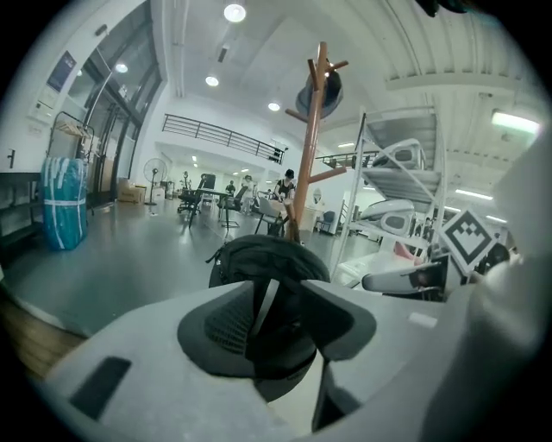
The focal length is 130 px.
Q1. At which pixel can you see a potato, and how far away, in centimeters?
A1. Not in frame

